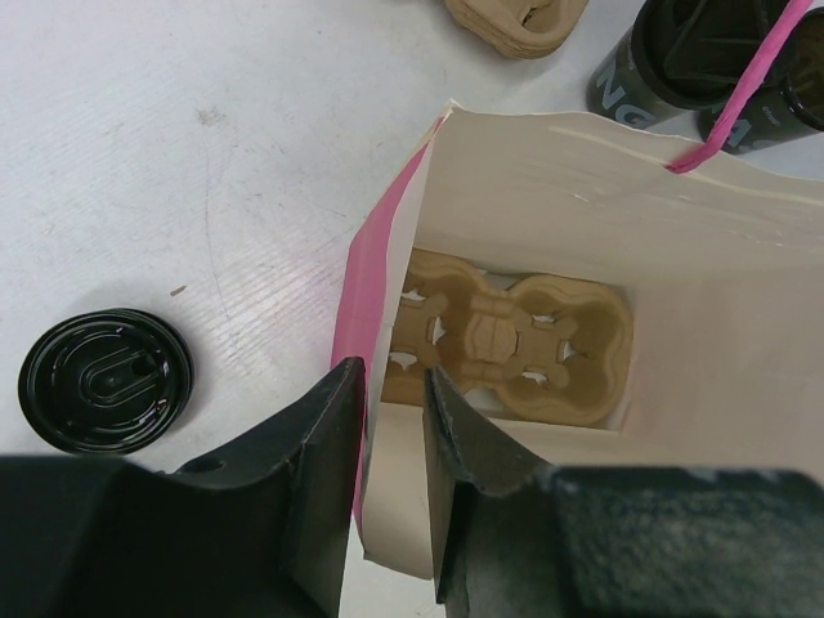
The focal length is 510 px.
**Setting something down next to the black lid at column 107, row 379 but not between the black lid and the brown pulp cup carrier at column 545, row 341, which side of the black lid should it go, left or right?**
left

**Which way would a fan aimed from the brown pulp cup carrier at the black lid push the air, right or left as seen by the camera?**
left

